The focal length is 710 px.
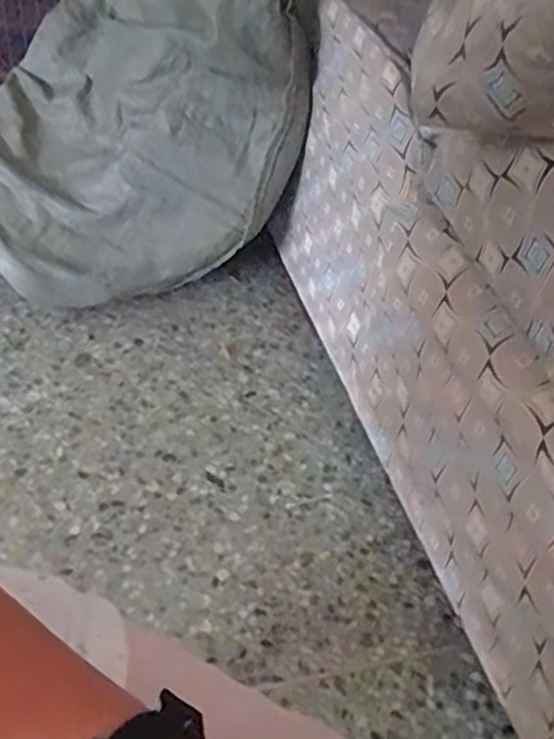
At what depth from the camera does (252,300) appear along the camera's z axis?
132.1cm

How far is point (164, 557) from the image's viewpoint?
0.95 metres

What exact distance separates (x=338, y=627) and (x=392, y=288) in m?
0.43

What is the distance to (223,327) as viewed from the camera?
1266 millimetres

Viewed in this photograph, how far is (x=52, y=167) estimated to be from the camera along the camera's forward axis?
1.19 metres

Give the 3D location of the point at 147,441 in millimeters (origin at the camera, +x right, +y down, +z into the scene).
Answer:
(-192, 107, 1068)

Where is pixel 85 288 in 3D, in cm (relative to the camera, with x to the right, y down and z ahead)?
(-32.0, -13.6, 118.2)

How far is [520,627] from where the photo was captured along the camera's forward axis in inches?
28.47

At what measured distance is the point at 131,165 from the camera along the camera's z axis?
1.13 metres

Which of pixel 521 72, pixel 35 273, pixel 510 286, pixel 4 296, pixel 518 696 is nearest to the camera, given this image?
pixel 521 72

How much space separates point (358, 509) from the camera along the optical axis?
1.03 m

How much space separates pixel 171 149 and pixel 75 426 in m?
0.46

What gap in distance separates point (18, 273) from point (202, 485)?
1.472 feet

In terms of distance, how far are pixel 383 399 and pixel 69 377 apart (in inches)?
19.96

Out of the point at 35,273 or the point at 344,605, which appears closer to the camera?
the point at 344,605

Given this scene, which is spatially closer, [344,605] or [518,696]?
[518,696]

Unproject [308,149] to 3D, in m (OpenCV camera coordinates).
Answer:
(0.050, -0.348, 1.105)

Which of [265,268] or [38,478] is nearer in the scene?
[38,478]

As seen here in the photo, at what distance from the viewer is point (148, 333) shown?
123.0 centimetres

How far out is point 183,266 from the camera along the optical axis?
47.36 inches

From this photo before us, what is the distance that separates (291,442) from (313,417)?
68 mm

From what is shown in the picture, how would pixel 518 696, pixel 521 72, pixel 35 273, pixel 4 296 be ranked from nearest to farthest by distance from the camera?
pixel 521 72
pixel 518 696
pixel 35 273
pixel 4 296

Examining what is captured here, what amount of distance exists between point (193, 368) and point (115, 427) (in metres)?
0.18
